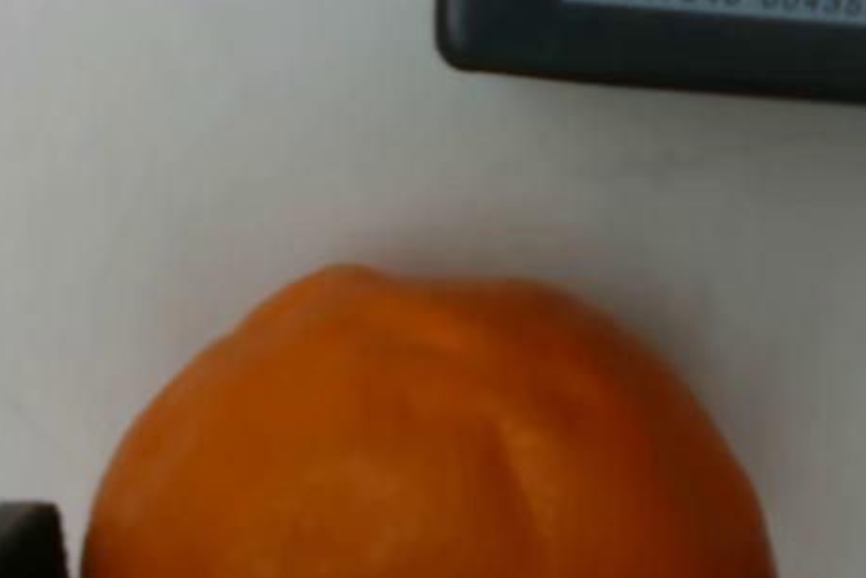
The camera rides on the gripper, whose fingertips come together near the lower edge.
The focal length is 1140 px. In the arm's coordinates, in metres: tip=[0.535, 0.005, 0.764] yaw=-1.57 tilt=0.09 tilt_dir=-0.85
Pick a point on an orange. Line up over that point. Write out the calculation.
Orange: at (430, 500)
Where the gripper would land: (491, 557)
Offset right in the picture ≈ -0.007 m
Offset up in the picture ≈ 0.012 m
Picture right, in the arm's axes = (cos(yaw), sin(yaw)) = (cos(-1.57), sin(-1.57)) = (0.001, -1.000)
Picture up, in the arm's axes = (-sin(yaw), cos(yaw)) = (1.000, 0.001)
Move = offset right * picture right + offset up * picture up = -0.007 * (0.001, -1.000) + 0.012 * (1.000, 0.001) = (0.012, 0.007) m
New position = tip + move = (0.535, 0.005) + (0.012, 0.007) = (0.547, 0.012) m
Distance to move = sqrt(0.012^2 + 0.007^2) = 0.014 m
Lined up already (within 0.02 m)? 0.014 < 0.02, so yes
